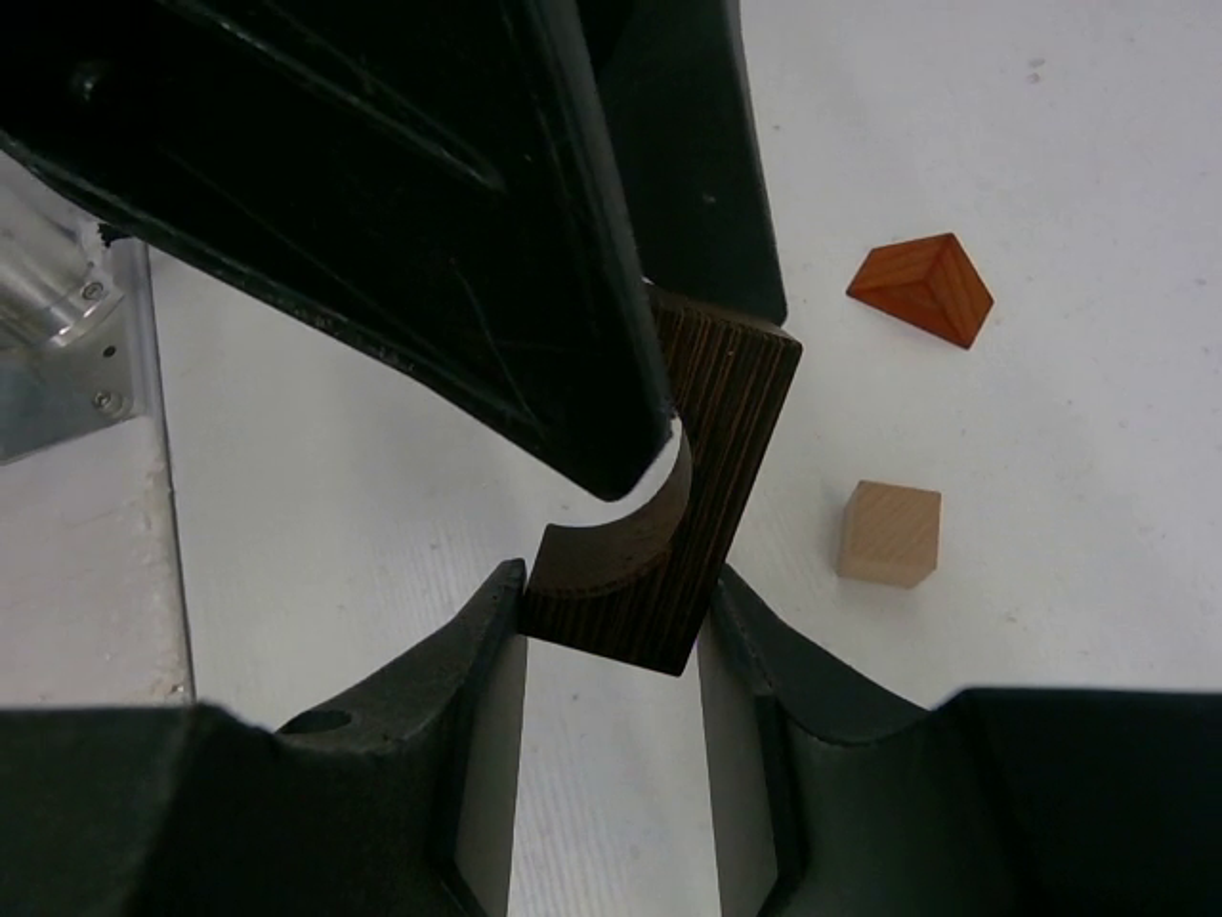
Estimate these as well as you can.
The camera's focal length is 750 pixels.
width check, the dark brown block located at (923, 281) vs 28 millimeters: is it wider Yes.
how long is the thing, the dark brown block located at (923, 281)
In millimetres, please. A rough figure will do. I'd put the dark brown block located at (923, 281) at 55 millimeters.
